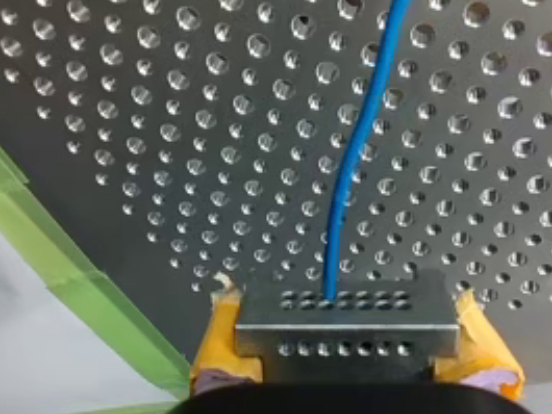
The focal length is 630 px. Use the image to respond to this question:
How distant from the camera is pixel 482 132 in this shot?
9.85 inches

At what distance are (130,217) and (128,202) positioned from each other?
0.42 inches

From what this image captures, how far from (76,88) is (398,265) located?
0.17 m

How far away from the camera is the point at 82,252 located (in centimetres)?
36.2

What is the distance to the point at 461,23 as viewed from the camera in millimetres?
224

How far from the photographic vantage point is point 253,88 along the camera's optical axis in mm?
264

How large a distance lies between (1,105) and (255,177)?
12.0 centimetres

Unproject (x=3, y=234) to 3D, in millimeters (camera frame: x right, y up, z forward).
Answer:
(-151, -15, 367)

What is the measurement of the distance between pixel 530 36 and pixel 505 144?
4.7 cm

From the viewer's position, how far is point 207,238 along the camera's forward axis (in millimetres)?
332

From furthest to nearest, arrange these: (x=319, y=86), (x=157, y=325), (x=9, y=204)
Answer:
(x=157, y=325)
(x=9, y=204)
(x=319, y=86)

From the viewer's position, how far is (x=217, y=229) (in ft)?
1.06

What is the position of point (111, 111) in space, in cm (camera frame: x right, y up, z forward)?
(-7.3, 4.3, 29.1)

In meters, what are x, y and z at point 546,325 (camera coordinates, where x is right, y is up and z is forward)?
(0.141, -0.062, 0.314)

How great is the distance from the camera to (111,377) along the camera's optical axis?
0.45 meters

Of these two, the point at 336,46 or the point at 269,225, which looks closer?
the point at 336,46

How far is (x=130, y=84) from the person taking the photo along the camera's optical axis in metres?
0.28

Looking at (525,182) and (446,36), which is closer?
(446,36)

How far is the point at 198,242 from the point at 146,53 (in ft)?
0.35

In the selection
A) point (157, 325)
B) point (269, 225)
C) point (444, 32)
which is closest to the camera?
point (444, 32)

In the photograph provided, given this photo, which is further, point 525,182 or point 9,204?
point 9,204

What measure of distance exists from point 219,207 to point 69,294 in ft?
0.44

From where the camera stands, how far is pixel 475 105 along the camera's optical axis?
0.24 meters
